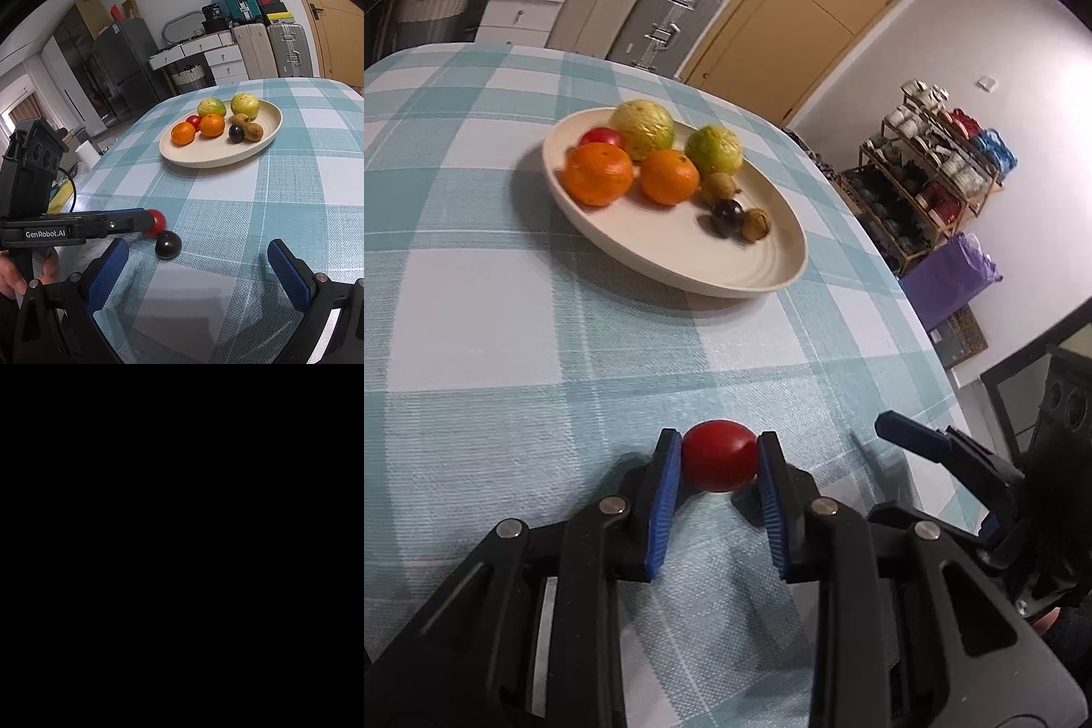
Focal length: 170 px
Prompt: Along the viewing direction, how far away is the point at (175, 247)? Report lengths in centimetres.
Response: Around 16 cm.

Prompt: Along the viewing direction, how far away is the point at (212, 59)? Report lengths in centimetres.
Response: Around 152 cm.

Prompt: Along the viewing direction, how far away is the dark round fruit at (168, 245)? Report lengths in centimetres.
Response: Around 15 cm.

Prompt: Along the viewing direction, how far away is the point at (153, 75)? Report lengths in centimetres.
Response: Around 192 cm.

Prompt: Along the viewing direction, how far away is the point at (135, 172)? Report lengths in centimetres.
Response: Around 33 cm.

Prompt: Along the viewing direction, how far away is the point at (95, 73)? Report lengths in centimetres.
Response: Around 227 cm.

